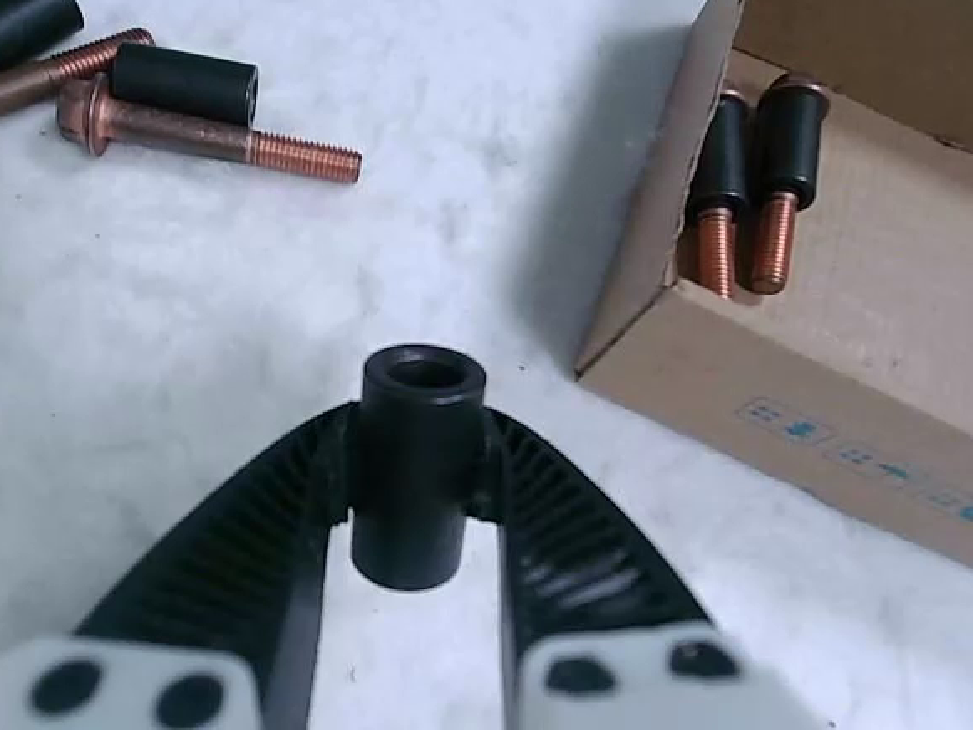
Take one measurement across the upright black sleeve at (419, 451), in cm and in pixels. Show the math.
Physical size ≈ 4.1 cm
Endpoints: (404, 589), (431, 346)
Apparent size = √((431 - 404)² + (589 - 346)²) = 244 px
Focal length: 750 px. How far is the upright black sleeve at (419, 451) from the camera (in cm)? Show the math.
Depth = focal length × physical size / apparent size = 750 × 4.1 / 244 = 12.6 cm
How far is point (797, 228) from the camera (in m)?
0.227
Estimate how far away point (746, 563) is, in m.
0.176
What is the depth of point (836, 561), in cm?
18.1
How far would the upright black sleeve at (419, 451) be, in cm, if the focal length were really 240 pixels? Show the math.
Depth = focal length × physical size / apparent size = 240 × 4.1 / 244 = 4.0 cm
